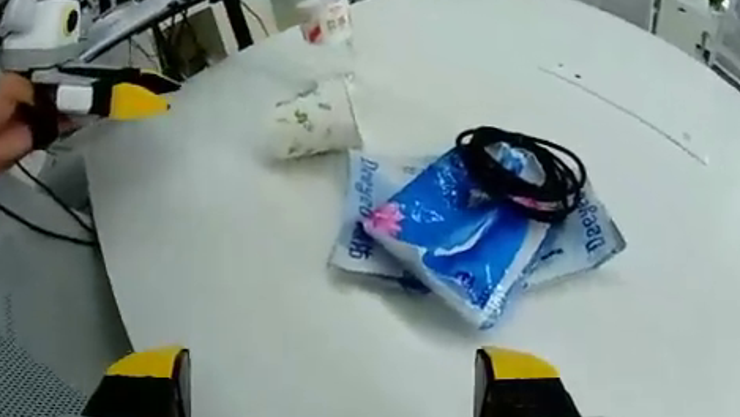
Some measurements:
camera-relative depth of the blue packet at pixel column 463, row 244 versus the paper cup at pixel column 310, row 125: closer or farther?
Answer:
closer
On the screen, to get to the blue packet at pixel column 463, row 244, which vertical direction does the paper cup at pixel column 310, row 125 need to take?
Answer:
down
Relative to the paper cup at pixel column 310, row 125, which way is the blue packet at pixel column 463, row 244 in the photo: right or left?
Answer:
right
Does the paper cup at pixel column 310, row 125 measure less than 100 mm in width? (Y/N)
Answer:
Y
